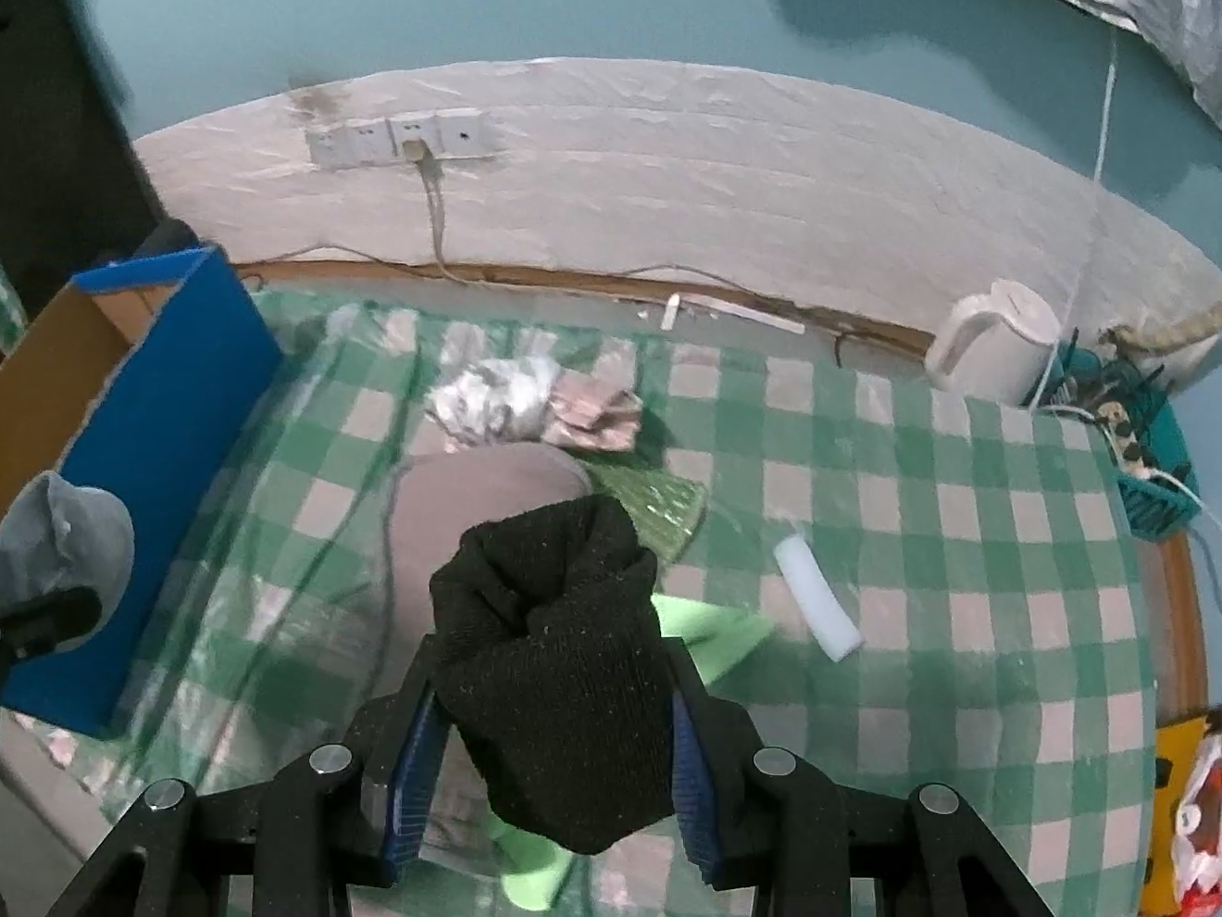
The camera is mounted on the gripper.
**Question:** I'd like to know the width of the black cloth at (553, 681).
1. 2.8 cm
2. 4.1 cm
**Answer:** 2

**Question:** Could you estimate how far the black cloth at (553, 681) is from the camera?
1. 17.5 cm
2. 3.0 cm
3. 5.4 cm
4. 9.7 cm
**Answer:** 4

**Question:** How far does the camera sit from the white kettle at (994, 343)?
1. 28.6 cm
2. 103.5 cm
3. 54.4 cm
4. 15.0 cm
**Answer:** 3

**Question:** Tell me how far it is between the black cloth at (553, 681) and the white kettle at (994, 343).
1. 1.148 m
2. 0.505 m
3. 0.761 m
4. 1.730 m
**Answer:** 3

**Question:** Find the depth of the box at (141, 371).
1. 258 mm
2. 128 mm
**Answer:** 1

